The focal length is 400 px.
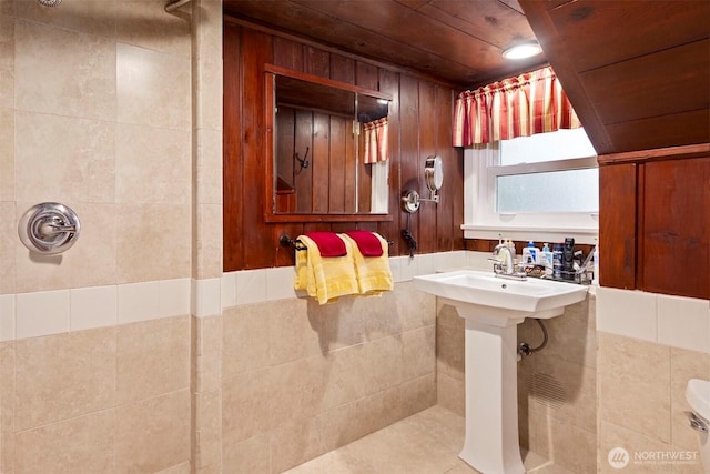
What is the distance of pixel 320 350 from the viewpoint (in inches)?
81.7

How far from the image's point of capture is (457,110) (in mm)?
2641

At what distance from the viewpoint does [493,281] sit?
7.06 ft

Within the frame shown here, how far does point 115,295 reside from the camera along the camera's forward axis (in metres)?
1.52

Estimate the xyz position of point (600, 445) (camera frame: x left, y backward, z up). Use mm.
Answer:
(-767, -1257, -651)

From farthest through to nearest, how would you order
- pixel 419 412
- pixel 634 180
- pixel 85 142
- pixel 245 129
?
pixel 419 412 → pixel 245 129 → pixel 85 142 → pixel 634 180

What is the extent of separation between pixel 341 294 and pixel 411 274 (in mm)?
702

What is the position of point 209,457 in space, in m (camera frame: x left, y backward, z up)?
(0.60, -1.65, -0.90)

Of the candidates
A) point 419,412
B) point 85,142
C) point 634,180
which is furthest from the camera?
point 419,412

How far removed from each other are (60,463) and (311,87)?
6.13ft

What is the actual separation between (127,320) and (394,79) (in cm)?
186

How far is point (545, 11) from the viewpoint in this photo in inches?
37.6

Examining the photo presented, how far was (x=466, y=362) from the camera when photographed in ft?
6.74

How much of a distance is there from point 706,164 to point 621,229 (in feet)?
0.84

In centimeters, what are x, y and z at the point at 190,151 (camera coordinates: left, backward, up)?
(68, -167, 35)

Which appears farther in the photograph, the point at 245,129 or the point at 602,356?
the point at 245,129

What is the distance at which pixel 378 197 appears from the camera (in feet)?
7.59

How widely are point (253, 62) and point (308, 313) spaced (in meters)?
1.22

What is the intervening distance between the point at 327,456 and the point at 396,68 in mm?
2185

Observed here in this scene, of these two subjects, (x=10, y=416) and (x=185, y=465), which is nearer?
(x=10, y=416)

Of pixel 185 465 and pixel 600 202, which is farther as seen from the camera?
pixel 185 465

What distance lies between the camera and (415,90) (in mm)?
2469

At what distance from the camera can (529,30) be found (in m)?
1.92
